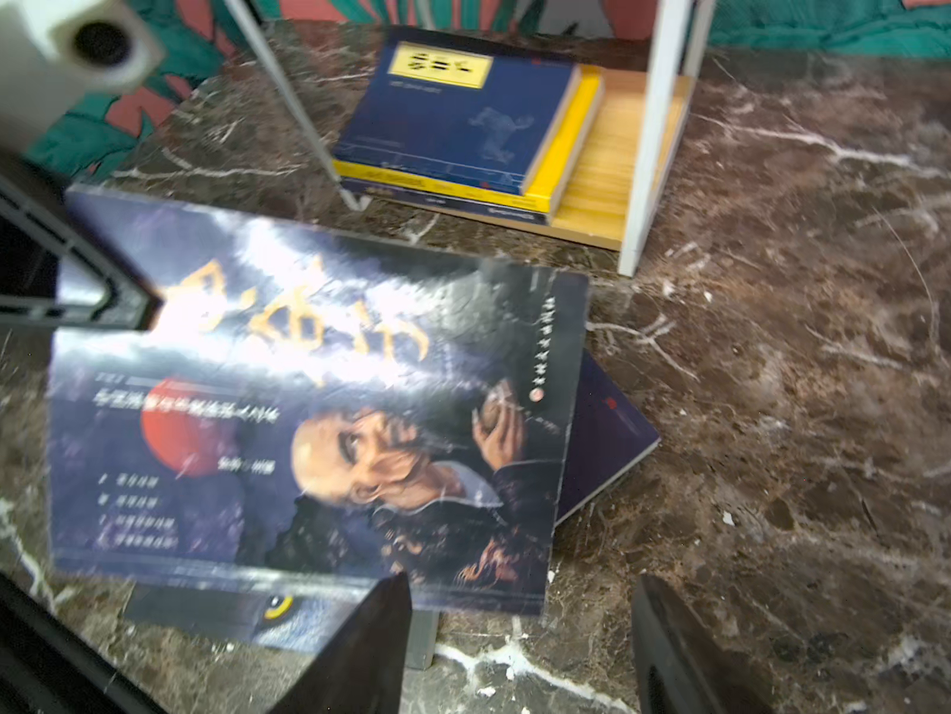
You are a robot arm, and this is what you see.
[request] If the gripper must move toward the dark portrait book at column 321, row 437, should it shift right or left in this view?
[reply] Left.
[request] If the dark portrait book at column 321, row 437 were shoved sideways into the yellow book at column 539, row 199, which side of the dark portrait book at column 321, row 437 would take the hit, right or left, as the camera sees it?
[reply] Right.
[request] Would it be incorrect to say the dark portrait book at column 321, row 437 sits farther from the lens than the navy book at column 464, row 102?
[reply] Yes.
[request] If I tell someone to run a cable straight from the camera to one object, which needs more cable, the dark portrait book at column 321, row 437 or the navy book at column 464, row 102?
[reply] The navy book.
